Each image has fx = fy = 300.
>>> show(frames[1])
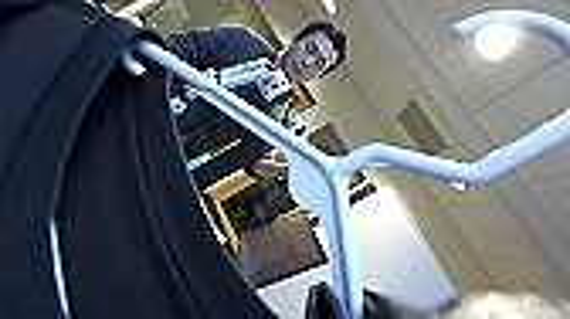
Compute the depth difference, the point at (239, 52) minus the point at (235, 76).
~8.2 inches
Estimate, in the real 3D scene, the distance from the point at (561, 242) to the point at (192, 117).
~113.5 inches
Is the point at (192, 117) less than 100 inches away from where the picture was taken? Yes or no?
Yes
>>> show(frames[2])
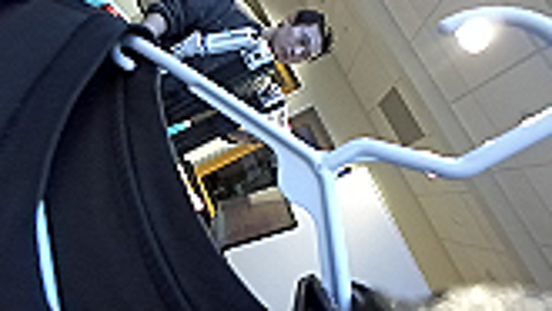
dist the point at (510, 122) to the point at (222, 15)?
~83.6 inches
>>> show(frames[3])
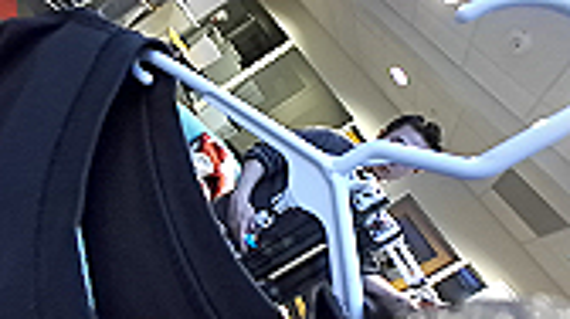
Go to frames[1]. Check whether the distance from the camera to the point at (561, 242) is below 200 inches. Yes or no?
Yes
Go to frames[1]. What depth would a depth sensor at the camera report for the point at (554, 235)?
~91.8 inches
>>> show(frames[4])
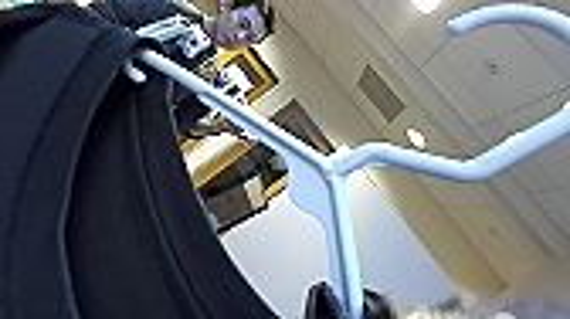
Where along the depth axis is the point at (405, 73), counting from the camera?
~100.7 inches
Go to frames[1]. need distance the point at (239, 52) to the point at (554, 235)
~108.3 inches
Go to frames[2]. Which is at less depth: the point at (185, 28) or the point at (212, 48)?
The point at (212, 48)
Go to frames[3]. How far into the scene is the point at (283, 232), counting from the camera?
~36.8 inches
